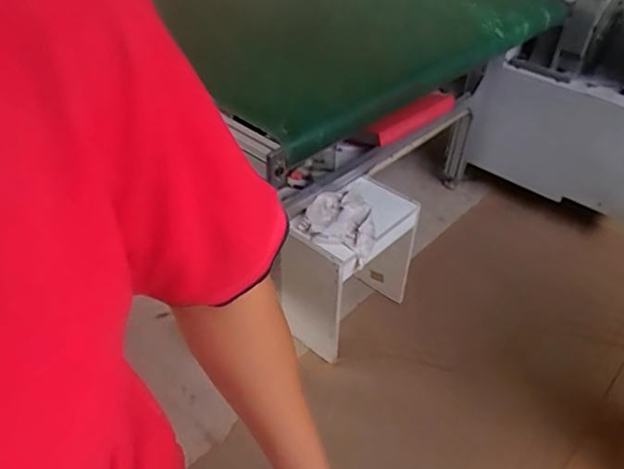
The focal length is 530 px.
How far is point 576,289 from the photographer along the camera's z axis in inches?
83.47

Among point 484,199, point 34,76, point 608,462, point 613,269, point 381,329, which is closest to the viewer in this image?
point 34,76

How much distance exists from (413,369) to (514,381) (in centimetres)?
34.2

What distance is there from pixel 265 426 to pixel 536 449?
1.409 meters

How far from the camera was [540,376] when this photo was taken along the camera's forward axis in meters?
1.822

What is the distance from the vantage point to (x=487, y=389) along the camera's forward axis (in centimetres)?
174.0

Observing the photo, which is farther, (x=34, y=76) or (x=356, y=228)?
(x=356, y=228)

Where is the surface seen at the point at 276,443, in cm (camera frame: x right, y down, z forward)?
(-3.2, 18.9, 47.5)

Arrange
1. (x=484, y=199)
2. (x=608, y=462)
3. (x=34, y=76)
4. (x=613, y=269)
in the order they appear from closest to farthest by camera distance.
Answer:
(x=34, y=76), (x=608, y=462), (x=613, y=269), (x=484, y=199)

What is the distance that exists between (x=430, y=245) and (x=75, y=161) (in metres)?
2.192

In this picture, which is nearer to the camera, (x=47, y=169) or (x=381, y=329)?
(x=47, y=169)

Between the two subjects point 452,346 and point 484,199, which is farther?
point 484,199

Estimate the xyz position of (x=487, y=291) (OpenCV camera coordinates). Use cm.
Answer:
(72.0, 23.4, 215.9)

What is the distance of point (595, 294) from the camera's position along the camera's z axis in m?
2.083

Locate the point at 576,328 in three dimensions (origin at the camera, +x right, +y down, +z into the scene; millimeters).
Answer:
(990, 352, 1970)

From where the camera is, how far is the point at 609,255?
2.251 metres

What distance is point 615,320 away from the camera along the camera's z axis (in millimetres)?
1973

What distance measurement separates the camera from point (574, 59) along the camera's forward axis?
80.67 inches

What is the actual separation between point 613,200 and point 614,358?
26.05 inches

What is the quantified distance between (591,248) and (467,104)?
0.834 metres

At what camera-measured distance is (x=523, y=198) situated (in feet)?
8.217

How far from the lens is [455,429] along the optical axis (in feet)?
5.558

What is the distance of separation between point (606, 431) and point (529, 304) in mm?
590
